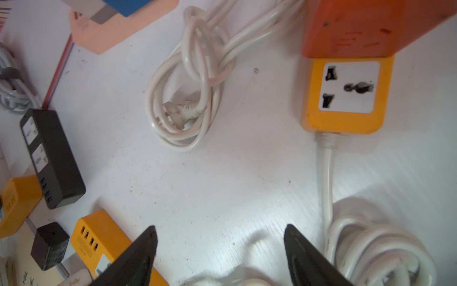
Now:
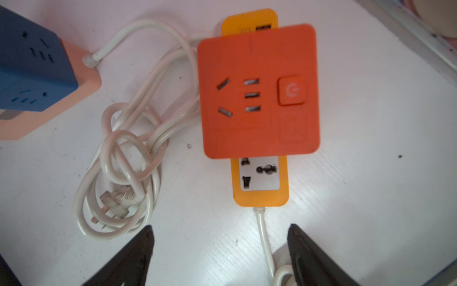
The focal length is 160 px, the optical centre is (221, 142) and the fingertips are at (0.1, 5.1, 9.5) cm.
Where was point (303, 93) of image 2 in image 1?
out of view
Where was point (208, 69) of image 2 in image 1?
out of view
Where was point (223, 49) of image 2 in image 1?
out of view
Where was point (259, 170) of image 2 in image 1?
[348, 89]
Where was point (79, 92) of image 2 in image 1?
[158, 7]
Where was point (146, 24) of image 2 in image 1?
out of view
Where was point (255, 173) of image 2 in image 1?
[341, 91]
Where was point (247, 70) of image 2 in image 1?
out of view
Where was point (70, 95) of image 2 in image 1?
[150, 8]
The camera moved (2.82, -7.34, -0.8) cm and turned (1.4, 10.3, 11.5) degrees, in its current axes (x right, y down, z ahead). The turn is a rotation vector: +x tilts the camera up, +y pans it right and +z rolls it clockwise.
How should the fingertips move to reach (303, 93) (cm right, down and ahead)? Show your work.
In image 1: out of view, so can't triangulate
Depth ≈ 8.1 cm
Right of the camera ≈ 4.1 cm
Down from the camera ≈ -2.3 cm
From the fingertips = (right, down, depth) - fingertips = (4.1, -2.3, 8.1) - (0.1, 5.1, 9.5) = (4.0, -7.4, -1.4) cm
Between the fingers? no
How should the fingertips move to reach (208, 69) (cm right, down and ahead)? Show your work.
In image 1: out of view, so can't triangulate
Depth ≈ 8.7 cm
Right of the camera ≈ -0.7 cm
Down from the camera ≈ -3.7 cm
From the fingertips = (right, down, depth) - fingertips = (-0.7, -3.7, 8.7) - (0.1, 5.1, 9.5) = (-0.8, -8.8, -0.8) cm
Between the fingers? no
